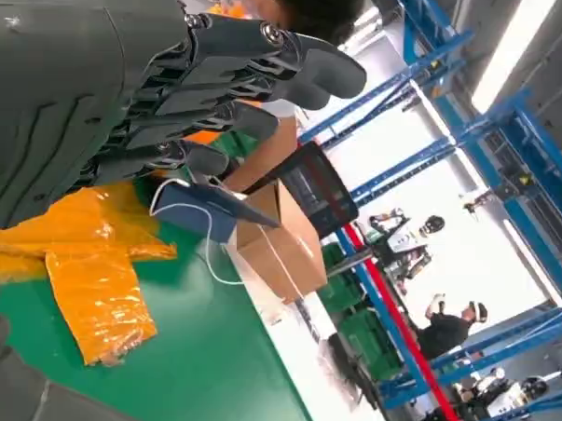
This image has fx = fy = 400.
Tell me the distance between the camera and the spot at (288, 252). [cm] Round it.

81

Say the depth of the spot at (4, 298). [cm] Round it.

29

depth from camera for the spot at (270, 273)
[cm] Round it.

82

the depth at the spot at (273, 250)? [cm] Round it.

79

